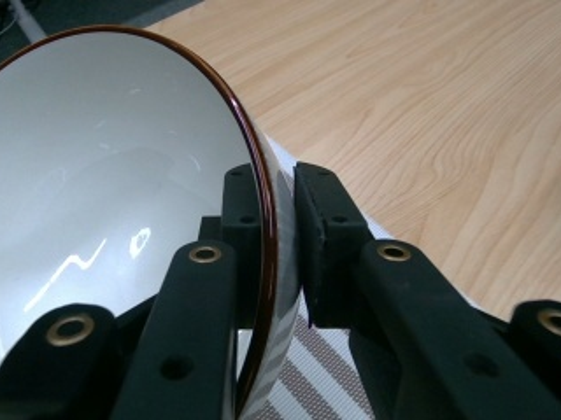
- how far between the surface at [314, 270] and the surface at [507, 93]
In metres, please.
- 0.339m
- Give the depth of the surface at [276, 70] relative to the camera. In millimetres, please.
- 359mm
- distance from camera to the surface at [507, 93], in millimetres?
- 343mm
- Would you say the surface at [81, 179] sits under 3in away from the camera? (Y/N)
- N
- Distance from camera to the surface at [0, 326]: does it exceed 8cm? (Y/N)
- Y
